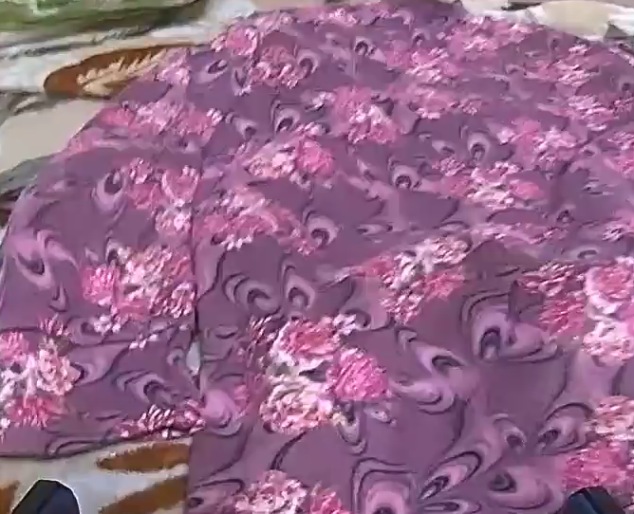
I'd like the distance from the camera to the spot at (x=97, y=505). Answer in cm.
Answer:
19.3 centimetres.
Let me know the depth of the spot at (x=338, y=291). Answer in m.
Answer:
0.239 metres.
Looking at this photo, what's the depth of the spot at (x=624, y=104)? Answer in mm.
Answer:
398 millimetres.
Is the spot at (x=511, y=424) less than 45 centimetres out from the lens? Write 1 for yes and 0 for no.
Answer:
1
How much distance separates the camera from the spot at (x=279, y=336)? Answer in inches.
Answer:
8.8 inches.
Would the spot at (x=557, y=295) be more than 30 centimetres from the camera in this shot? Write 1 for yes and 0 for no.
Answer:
0
